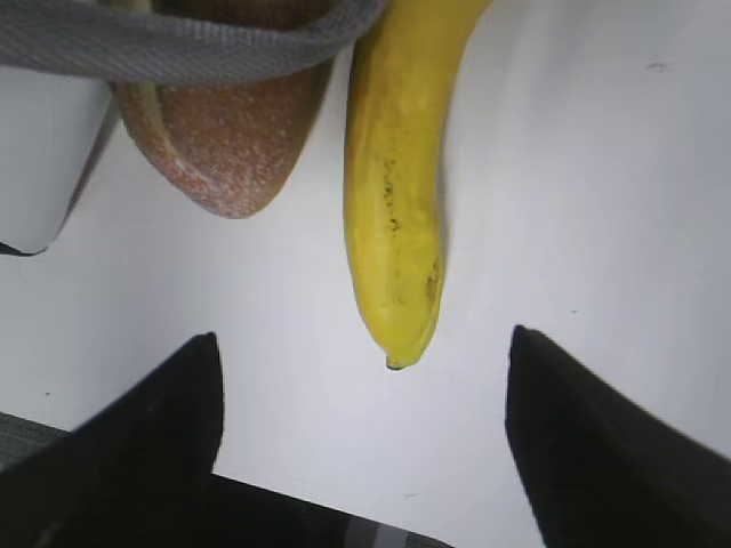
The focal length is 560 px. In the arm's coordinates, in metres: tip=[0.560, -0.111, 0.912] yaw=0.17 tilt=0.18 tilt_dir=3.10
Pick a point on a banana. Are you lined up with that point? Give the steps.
Banana: pixel (394, 194)
Where the gripper would land: (399, 235)
Error right in the image ≈ -0.003 m
Error up in the image ≈ 0.015 m
Image right, in the arm's axes = (cos(yaw), sin(yaw)) = (cos(0.17), sin(0.17)) = (0.986, 0.169)
Image up, in the arm's axes = (-sin(yaw), cos(yaw)) = (-0.169, 0.986)
Move = error right · image right + error up · image up = -0.003 · (0.986, 0.169) + 0.015 · (-0.169, 0.986) = (-0.005, 0.014) m
Target = tip + move = (0.560, -0.111) + (-0.005, 0.014) = (0.555, -0.097) m
Length of the move = √((-0.005)² + 0.014²) = 0.015 m
Lined up (within 0.02 m)? 0.015 < 0.02, so yes
